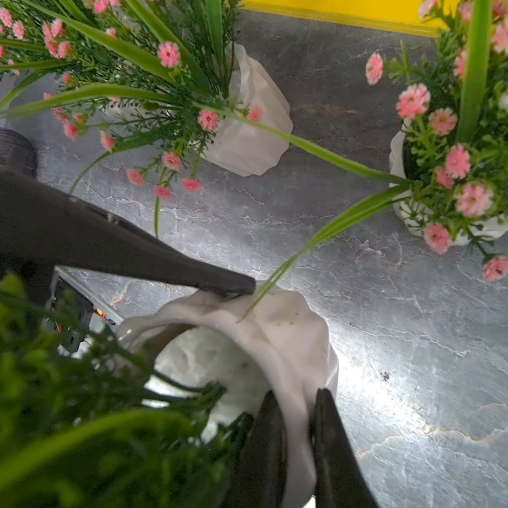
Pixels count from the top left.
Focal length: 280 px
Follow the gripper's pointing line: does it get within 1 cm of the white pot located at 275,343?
no

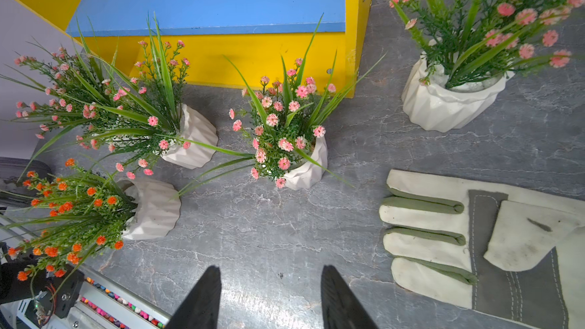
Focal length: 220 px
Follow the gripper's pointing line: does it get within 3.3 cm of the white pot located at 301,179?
no

